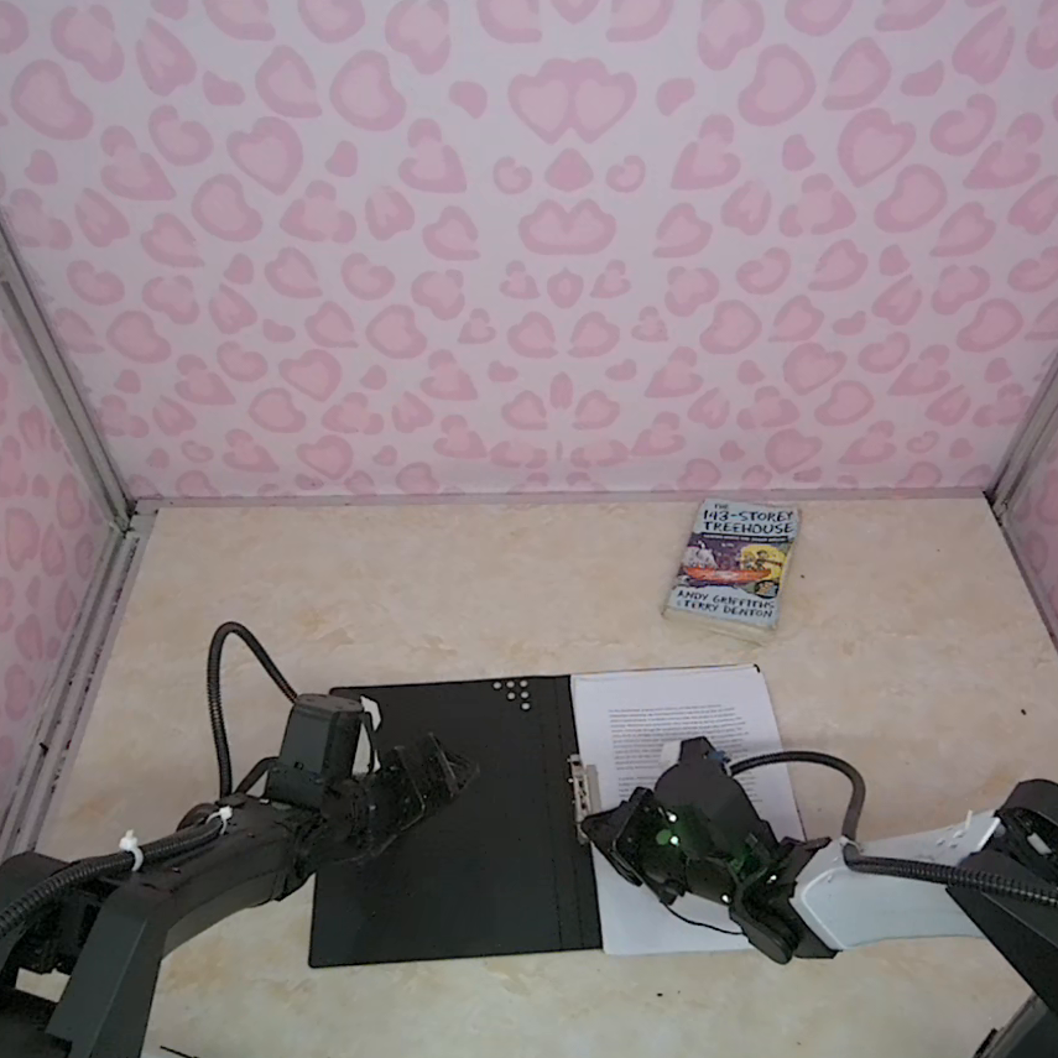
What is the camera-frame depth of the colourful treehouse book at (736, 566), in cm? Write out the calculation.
Opposite edges: (679, 552), (793, 580)
Real size: about 13.9 cm
Apparent size = sqrt((793 - 679)^2 + (580 - 552)^2) = 117 px
Focal length: about 930 px
Distance = focal length * real size / apparent size = 930 * 13.9 / 117 = 110.5 cm
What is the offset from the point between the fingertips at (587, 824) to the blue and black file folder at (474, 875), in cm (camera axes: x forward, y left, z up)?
-1.1, 11.1, -4.7
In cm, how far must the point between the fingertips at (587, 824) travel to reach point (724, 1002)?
19.9
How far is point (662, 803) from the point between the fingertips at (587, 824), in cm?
20.6
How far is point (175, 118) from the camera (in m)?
0.894
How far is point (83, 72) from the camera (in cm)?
86.2
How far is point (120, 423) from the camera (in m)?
1.166
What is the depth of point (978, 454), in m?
1.221
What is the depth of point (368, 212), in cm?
97.3
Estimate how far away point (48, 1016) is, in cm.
44.2
